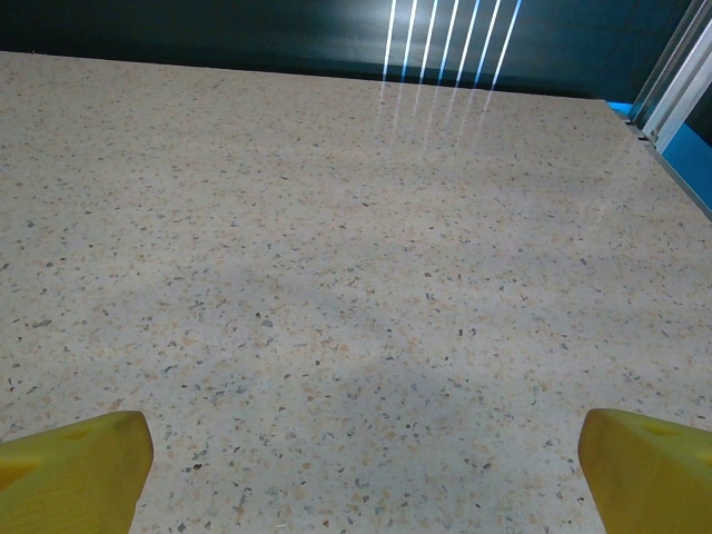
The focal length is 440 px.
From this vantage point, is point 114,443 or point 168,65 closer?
point 114,443

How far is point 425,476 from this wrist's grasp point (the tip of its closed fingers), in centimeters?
9.1

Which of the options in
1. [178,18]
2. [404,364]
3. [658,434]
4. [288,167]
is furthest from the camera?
[178,18]

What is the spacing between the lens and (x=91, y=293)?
212 millimetres

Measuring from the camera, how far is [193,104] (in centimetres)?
34.6

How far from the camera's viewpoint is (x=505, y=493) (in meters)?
0.167

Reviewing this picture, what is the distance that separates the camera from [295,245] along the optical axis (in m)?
0.248

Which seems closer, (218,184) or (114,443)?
(114,443)

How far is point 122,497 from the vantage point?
0.279 feet

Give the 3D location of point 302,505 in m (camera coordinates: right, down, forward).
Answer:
(-0.020, 0.085, 0.157)

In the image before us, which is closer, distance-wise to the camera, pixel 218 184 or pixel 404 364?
pixel 404 364

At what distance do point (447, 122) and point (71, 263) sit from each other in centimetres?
29.1

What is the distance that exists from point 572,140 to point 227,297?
315 mm

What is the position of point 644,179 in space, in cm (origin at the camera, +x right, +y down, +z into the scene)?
(22.3, -7.1, 33.5)

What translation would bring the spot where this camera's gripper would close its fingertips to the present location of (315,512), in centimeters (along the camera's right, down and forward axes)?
(-1.7, 5.2, 6.3)

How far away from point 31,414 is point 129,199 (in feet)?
0.443

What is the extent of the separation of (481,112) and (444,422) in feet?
0.970

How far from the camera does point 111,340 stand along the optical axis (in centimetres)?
19.5

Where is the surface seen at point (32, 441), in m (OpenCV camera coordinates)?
(-0.058, 0.030, 0.077)

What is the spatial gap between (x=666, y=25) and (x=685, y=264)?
0.873 feet

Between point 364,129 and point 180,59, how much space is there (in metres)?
0.203

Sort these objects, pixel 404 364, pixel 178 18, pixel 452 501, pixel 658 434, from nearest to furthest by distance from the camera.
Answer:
pixel 658 434 < pixel 452 501 < pixel 404 364 < pixel 178 18

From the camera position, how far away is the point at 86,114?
32.1 cm

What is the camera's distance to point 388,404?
0.614 ft

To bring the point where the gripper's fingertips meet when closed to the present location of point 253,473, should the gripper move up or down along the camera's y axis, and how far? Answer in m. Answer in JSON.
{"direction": "down", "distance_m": 0.041}

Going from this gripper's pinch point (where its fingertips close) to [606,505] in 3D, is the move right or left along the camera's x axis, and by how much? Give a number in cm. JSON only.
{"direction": "right", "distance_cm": 4.7}

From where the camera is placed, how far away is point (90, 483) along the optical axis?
7.5 cm
